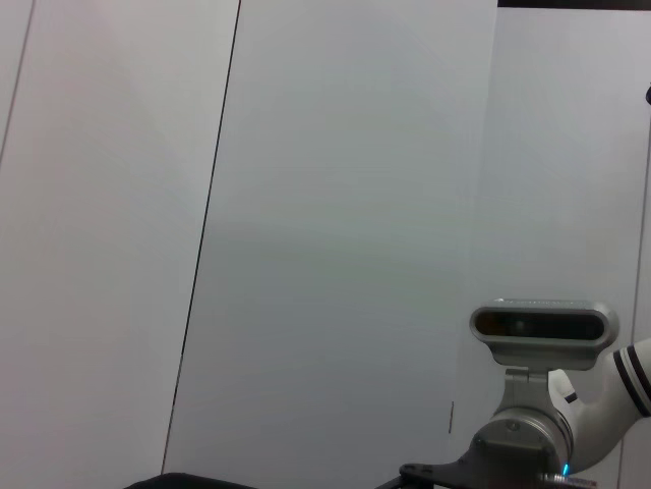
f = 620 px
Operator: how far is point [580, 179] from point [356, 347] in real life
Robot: 580mm.
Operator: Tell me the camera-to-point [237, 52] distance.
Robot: 984mm.
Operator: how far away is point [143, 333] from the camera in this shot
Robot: 838mm.
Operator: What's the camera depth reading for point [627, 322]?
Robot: 1089mm.
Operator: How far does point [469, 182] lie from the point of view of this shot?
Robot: 894mm.
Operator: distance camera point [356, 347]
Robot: 885mm.
